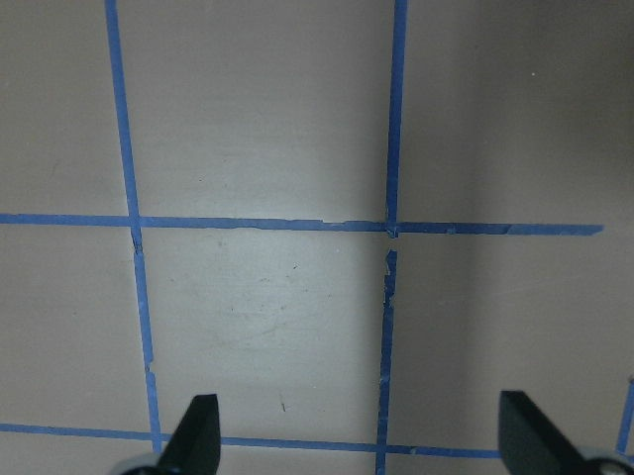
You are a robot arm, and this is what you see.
Give me the depth of pixel (331, 162). Roughly is fine. ~402 millimetres
Could you tell me how far apart pixel (331, 162) and pixel (483, 408) really are? Roughly is fine. ~287 millimetres
What's the as-the-crow-flies distance from pixel (159, 28) to pixel (189, 171)? Roughly is fine. ~120 millimetres
I'd like to know the distance between pixel (218, 147) and pixel (360, 374). Roughly is fine. ~256 millimetres
